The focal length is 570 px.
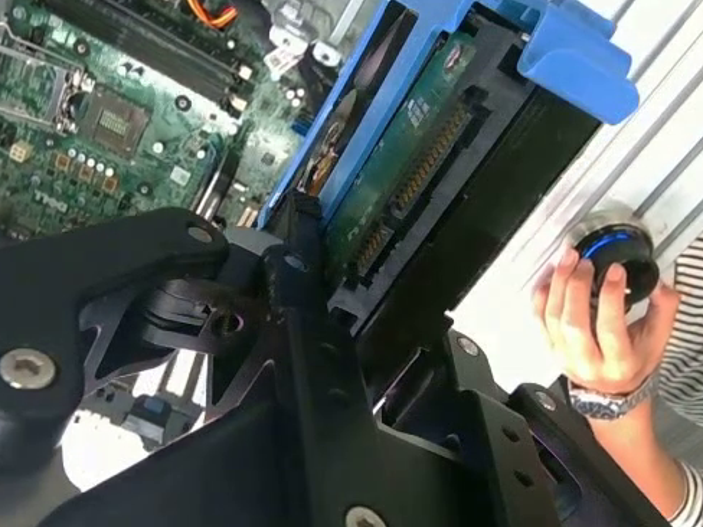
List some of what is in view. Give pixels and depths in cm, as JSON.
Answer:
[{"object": "disk", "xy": [409, 156], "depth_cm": 11.6}, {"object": "wristwatch", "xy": [604, 401], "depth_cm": 51.7}]

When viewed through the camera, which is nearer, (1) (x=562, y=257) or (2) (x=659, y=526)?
(2) (x=659, y=526)

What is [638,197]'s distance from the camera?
469 mm

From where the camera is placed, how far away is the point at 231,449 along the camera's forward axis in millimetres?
72

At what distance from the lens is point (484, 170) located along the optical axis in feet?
0.35

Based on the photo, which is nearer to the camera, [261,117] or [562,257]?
[261,117]

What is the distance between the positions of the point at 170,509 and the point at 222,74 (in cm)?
36.0

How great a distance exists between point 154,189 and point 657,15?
37.6 centimetres

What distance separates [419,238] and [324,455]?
2.21 inches

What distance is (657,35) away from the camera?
0.41 m

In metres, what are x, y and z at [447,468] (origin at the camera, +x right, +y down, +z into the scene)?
(0.015, 0.032, 0.088)

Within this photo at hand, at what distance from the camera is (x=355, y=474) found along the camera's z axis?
69 mm

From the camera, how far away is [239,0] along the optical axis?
31.3 cm

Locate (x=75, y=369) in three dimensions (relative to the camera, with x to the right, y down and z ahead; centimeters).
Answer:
(-3.4, 1.3, 6.7)

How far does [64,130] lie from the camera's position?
1.316 feet

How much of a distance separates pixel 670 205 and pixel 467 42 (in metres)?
0.43

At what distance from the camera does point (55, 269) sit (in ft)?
0.26

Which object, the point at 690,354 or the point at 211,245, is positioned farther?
the point at 690,354
